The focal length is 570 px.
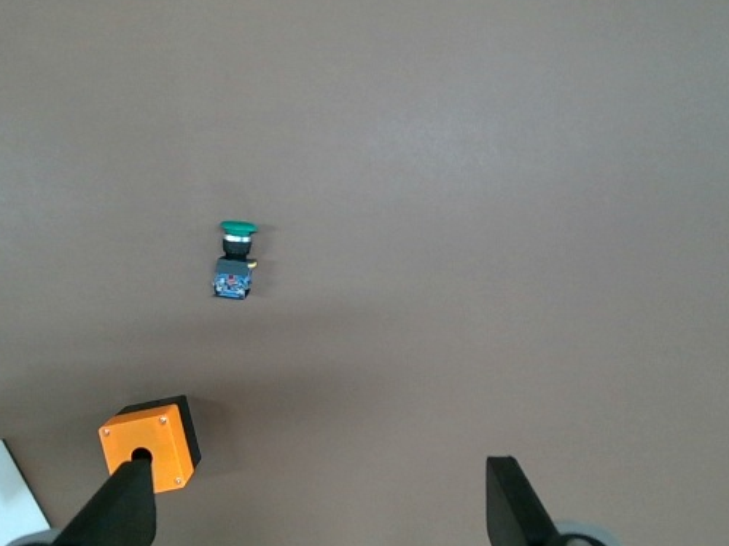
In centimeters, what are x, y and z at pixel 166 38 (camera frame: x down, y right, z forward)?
(-24.4, -20.5, 57.6)

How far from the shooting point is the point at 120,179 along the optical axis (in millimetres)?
592

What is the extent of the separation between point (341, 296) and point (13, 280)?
0.356 meters

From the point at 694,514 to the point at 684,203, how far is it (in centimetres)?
35.3

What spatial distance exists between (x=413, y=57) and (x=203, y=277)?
0.321 meters

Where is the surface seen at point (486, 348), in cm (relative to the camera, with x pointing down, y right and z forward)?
(8.2, 13.2, 61.8)

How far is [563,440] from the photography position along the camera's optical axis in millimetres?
631

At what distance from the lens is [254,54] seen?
1.899 ft

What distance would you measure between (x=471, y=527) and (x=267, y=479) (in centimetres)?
23.6

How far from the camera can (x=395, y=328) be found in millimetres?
614

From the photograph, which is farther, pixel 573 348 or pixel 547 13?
pixel 573 348

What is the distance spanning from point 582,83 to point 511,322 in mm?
263

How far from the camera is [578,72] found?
586 millimetres

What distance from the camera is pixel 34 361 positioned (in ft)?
2.005

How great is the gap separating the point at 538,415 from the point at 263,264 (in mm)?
345

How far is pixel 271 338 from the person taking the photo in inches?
24.14

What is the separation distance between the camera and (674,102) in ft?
1.938

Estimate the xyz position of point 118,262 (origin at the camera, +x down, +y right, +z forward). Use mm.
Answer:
(-11, -264, 601)

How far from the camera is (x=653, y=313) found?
61.7 centimetres
